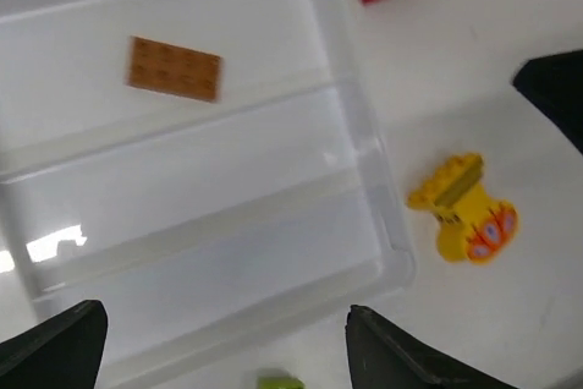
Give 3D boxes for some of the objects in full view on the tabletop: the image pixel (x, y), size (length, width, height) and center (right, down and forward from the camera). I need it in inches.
- yellow toy figure: [476, 226], [3.3, 2.5, 1.2], [5.5, 0.6, 16.6] in

